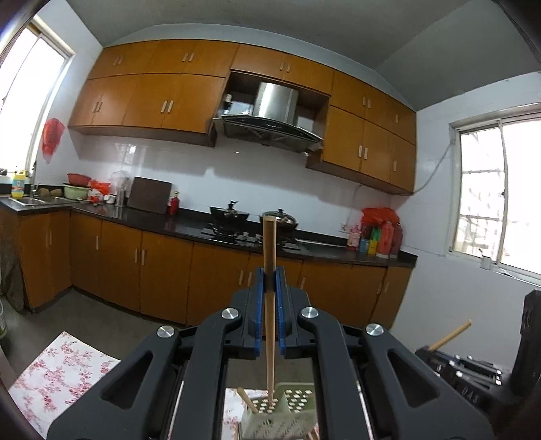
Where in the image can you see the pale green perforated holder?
(280, 418)

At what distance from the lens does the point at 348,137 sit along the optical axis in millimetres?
1642

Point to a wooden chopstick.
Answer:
(269,304)

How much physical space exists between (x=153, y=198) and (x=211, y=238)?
33.49 inches

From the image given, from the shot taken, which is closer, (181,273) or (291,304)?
(291,304)

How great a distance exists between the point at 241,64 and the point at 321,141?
0.973 m

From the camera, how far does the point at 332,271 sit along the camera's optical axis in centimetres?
150.2

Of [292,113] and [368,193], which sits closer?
[292,113]

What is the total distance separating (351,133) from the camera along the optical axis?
1644mm

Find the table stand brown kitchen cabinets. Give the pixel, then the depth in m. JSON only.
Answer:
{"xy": [162, 271], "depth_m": 1.290}

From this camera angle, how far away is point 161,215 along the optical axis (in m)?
1.690

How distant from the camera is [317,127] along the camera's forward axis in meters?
1.812

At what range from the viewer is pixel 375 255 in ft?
6.158

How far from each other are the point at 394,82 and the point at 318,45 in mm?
922

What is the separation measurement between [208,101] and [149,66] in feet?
2.554

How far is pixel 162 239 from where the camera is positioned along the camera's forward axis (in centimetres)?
127.1

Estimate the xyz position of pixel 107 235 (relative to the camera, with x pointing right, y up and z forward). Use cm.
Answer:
(-119.0, -11.4, 118.8)

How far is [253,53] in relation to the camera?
1.426m

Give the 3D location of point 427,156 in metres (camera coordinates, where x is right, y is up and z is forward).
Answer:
(1.633, 0.659, 1.639)

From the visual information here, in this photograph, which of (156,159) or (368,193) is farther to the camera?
(368,193)

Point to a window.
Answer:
[501, 203]
